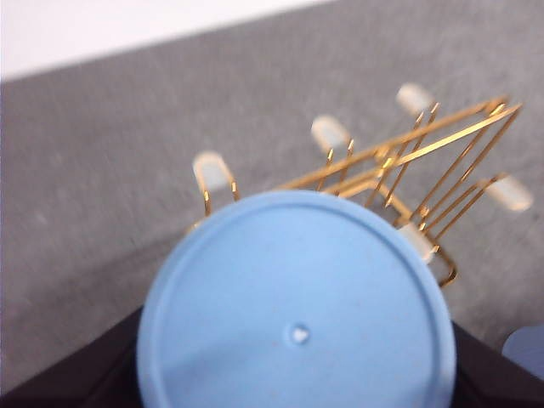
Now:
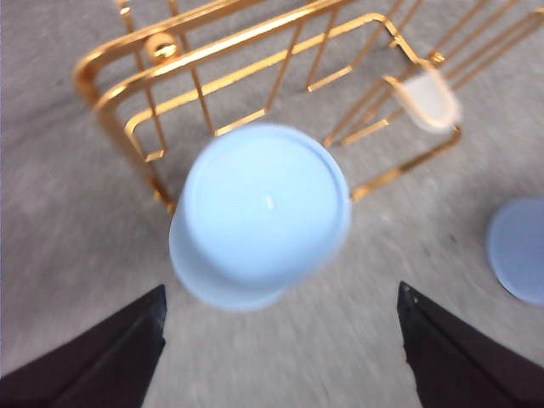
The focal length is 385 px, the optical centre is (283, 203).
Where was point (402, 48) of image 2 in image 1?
[394, 207]
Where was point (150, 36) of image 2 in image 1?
moved
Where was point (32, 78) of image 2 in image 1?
[111, 238]
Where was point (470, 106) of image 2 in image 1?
[461, 248]
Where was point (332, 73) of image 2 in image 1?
hidden
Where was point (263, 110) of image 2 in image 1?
hidden
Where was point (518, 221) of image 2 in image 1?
[525, 347]
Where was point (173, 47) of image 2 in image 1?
moved
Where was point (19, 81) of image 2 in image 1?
[100, 241]
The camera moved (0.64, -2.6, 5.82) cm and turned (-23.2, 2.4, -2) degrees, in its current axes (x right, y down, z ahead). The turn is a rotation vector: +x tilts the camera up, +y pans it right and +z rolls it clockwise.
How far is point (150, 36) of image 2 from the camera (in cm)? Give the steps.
In image 1: it moved, so can't triangulate
Depth ≈ 10.9 cm
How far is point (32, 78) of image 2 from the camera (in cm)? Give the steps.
In image 1: (111, 238)
Lens distortion: small
Corrected for the turn = (111, 238) rotated by (23.2, -2.4, 2) degrees = (83, 70)
Disparity in x = 83 - 32 = 51 px
Pixels from centre = 83 - 283 = -200 px
Depth = (focal length × move right - pixels from centre × move ahead) / disparity = (385 × 0.64 - (-200) × 5.82) / 51 = (246.4 - (-1164)) / 51 = 1410.4 / 51 = 27.7 cm
